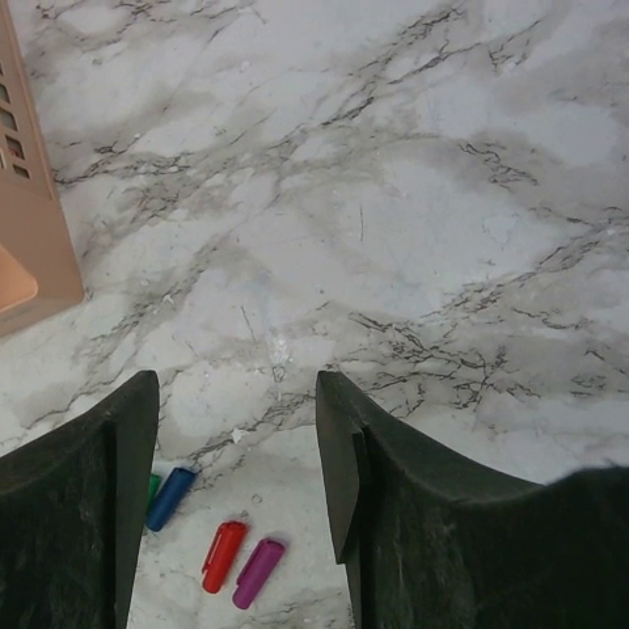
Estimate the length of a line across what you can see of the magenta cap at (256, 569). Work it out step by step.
Physical size ≈ 4.4 cm
Edges: (234, 605), (276, 541)
Size in the image = sqrt((276 - 234)^2 + (605 - 541)^2) = 77 px
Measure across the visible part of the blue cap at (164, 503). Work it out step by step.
Physical size ≈ 4.1 cm
Edges: (149, 527), (187, 469)
Size in the image = sqrt((187 - 149)^2 + (527 - 469)^2) = 69 px
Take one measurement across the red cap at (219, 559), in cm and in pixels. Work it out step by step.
Physical size ≈ 4.2 cm
Edges: (206, 589), (236, 522)
Size in the image = sqrt((236 - 206)^2 + (589 - 522)^2) = 73 px
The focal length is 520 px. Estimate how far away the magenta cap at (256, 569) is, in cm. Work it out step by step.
Depth = focal length * physical size / size in the image = 520 * 4.4 / 77 = 29.7 cm
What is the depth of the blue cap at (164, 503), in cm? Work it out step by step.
Depth = focal length * physical size / size in the image = 520 * 4.1 / 69 = 30.9 cm
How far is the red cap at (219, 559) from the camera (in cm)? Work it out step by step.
Depth = focal length * physical size / size in the image = 520 * 4.2 / 73 = 29.9 cm
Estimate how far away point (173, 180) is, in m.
0.32
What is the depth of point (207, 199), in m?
0.31
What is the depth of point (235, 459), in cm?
29.5
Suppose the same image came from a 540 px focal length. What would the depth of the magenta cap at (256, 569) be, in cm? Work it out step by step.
Depth = focal length * physical size / size in the image = 540 * 4.4 / 77 = 30.9 cm
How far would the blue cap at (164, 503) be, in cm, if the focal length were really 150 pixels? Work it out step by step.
Depth = focal length * physical size / size in the image = 150 * 4.1 / 69 = 8.9 cm
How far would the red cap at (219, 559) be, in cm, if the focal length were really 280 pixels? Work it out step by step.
Depth = focal length * physical size / size in the image = 280 * 4.2 / 73 = 16.1 cm
